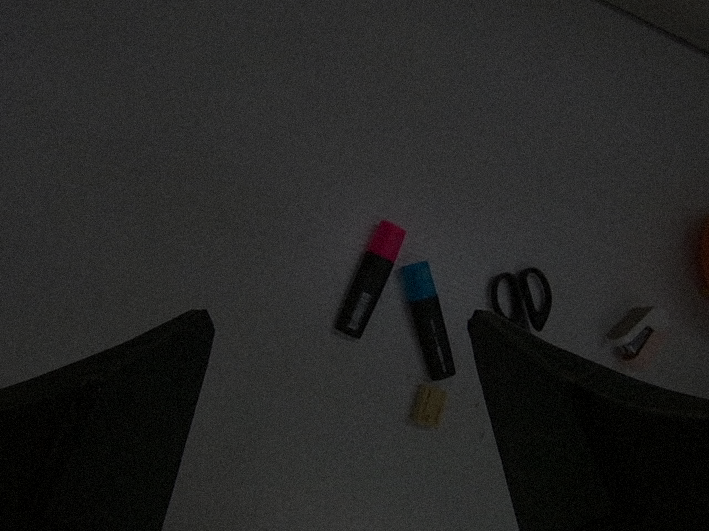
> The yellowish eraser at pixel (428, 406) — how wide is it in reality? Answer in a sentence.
In reality, the yellowish eraser at pixel (428, 406) is 2.6 cm wide.
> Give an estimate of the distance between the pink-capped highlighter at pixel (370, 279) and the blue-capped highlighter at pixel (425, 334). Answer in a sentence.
Measured point to point, the pink-capped highlighter at pixel (370, 279) and the blue-capped highlighter at pixel (425, 334) are 6.9 cm apart.
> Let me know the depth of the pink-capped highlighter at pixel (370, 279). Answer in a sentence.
The distance between the lens and the pink-capped highlighter at pixel (370, 279) is 36.8 cm.
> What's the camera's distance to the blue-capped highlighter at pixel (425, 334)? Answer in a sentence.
The distance from the camera to the blue-capped highlighter at pixel (425, 334) is 37.6 cm.
